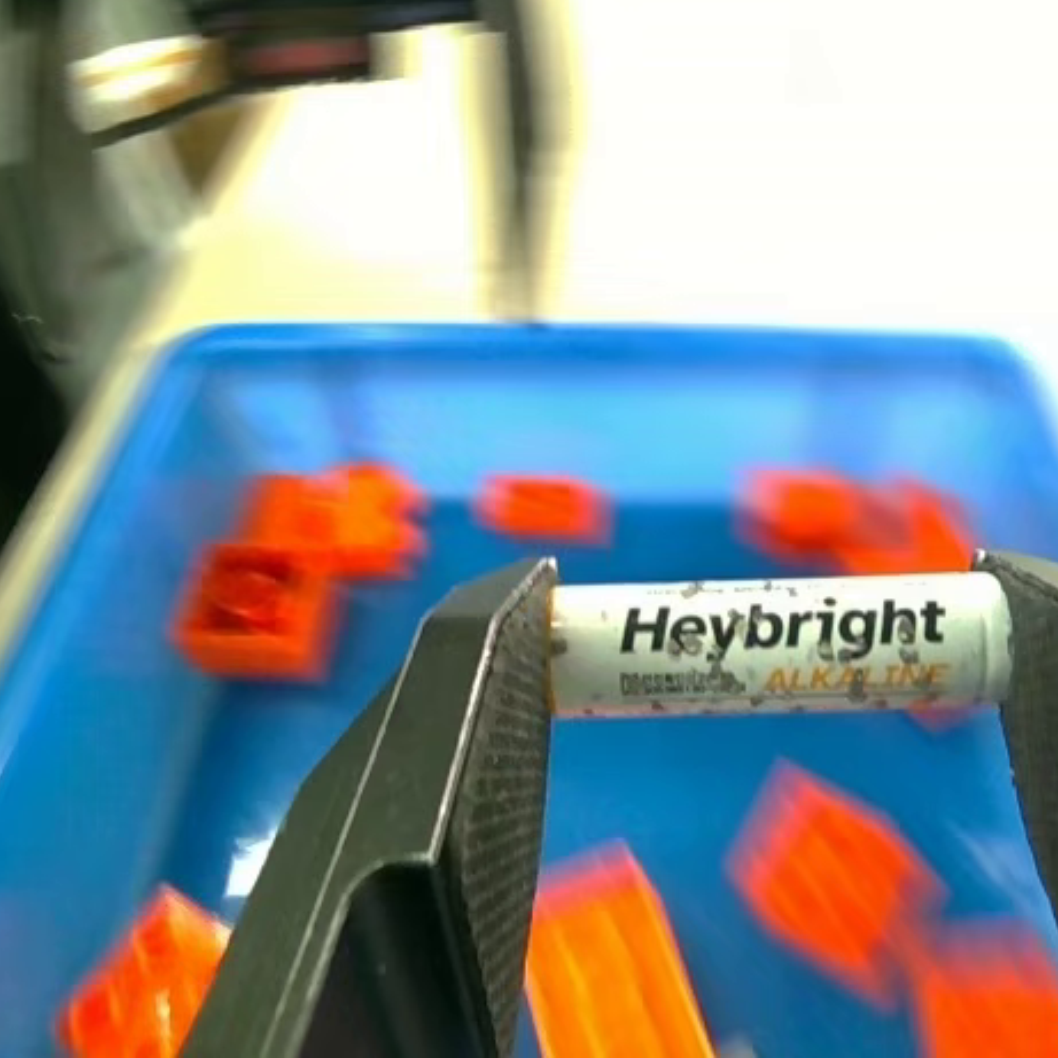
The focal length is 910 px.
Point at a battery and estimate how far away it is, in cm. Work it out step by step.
Location: (829, 643)
Edge pixels: (777, 581), (782, 709)
Size in pixels = √((782 - 777)² + (709 - 581)²) = 128 px
True size ≈ 1.3 cm
Distance = focal length × true size / size in pixels = 910 × 1.3 / 128 = 9.2 cm
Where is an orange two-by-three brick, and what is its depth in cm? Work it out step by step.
Location: (822, 868)
Edge pixels: (742, 833), (918, 932)
Size in pixels = √((918 - 742)² + (932 - 833)²) = 202 px
True size ≈ 3.8 cm
Distance = focal length × true size / size in pixels = 910 × 3.8 / 202 = 17.1 cm
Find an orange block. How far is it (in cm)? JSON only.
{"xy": [609, 990], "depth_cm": 16.3}
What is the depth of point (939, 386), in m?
0.24
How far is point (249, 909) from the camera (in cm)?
5.8
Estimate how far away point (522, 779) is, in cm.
7.8
